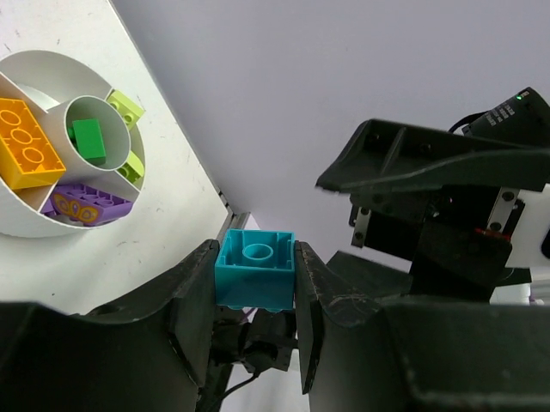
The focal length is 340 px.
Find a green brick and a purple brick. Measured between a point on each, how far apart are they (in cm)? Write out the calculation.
Green brick: at (87, 130), depth ≈ 27.2 cm
Purple brick: at (92, 206), depth ≈ 26.9 cm
Gap across the image ≈ 6.2 cm
Depth gap = 27.2 − 26.9 = 0.3 cm
Distance = √(gap across the image² + depth gap²) = √(6.2² + 0.3²) = 6.2 cm
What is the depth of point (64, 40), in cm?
39.1
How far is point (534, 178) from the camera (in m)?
0.172
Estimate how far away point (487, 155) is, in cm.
17.2
